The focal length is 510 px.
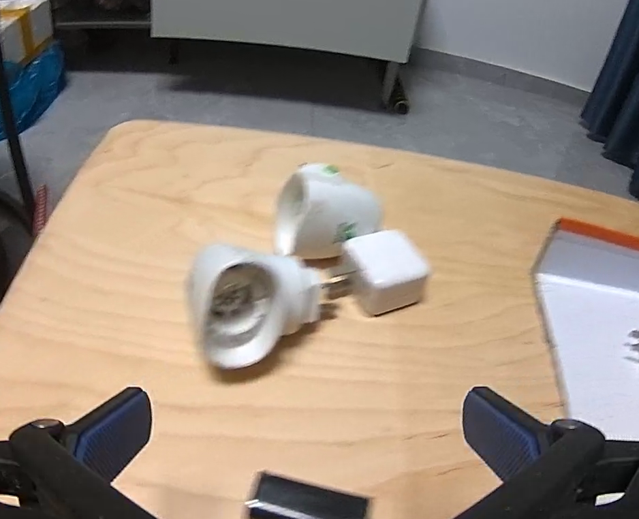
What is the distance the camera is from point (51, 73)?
3.645ft

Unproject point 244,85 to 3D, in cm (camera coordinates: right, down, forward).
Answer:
(-20.3, -47.5, 132.0)

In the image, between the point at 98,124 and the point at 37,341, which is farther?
the point at 98,124

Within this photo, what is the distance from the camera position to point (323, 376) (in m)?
0.26

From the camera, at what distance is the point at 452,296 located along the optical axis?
0.31 meters

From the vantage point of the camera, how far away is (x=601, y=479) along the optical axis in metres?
0.08

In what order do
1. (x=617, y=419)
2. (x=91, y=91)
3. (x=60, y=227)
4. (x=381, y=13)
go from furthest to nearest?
(x=91, y=91) > (x=381, y=13) > (x=60, y=227) > (x=617, y=419)

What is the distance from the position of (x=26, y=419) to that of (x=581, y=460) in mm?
234

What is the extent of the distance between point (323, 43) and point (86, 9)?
0.66 m

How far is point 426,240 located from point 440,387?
12.0 cm

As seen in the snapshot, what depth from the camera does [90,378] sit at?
0.23 m

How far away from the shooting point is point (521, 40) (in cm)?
151.4

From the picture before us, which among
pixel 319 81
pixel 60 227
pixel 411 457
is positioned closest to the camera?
pixel 411 457

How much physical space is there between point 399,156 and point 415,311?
0.573 ft

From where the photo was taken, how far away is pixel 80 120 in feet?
3.62

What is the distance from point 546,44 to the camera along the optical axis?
150.7cm

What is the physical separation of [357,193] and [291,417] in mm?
135

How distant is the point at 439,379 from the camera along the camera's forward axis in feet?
0.87

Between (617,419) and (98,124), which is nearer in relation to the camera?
(617,419)

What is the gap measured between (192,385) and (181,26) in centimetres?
103.5

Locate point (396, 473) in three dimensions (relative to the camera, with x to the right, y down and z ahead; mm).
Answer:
(36, 100, 223)

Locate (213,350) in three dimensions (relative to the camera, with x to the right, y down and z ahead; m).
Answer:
(-0.050, 0.042, 0.232)

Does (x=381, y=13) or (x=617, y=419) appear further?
(x=381, y=13)
